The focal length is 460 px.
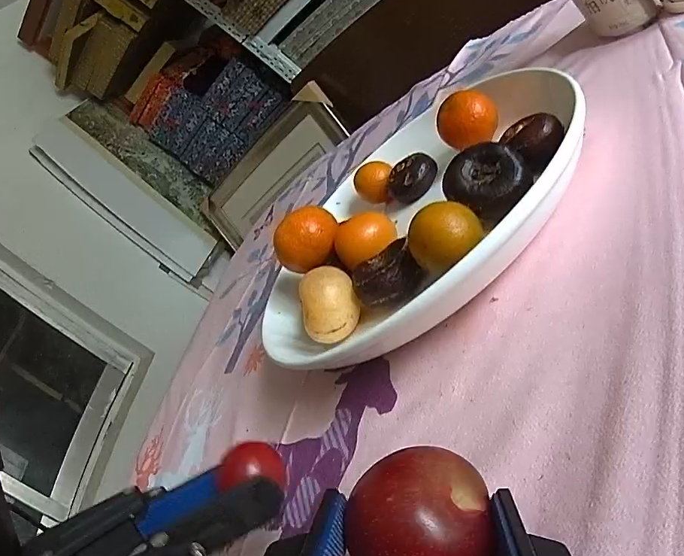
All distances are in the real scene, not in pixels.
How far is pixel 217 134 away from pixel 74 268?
66.2 cm

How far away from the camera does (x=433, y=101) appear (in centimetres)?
49.8

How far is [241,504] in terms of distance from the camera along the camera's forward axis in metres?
0.15

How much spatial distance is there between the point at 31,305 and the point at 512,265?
1.56 meters

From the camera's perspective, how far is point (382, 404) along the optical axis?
0.726 feet

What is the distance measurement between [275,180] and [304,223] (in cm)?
121.4

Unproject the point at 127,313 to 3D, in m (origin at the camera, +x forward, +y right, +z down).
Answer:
(1.421, -0.713, 0.081)

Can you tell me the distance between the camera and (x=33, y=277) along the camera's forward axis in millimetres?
1273

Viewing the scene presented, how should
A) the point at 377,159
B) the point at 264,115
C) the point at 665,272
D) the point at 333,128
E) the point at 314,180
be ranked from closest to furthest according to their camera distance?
the point at 665,272 < the point at 377,159 < the point at 314,180 < the point at 333,128 < the point at 264,115

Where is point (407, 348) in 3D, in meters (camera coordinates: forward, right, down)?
(0.235, 0.034, 0.036)

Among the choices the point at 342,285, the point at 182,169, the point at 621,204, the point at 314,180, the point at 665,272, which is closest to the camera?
the point at 665,272

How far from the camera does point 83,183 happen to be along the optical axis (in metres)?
1.44

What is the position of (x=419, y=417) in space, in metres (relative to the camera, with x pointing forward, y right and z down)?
(0.194, 0.034, 0.061)

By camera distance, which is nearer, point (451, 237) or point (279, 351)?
point (451, 237)

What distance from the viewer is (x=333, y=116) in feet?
4.12

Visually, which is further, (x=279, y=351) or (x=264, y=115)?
(x=264, y=115)

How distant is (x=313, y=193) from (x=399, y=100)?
17.3cm

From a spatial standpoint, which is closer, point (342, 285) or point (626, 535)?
point (626, 535)

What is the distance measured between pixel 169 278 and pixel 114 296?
21.3cm

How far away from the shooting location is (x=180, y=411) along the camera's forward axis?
19.15 inches

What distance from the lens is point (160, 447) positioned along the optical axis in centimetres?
47.5

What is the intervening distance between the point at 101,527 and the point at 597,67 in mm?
414

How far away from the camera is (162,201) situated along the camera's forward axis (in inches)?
63.93
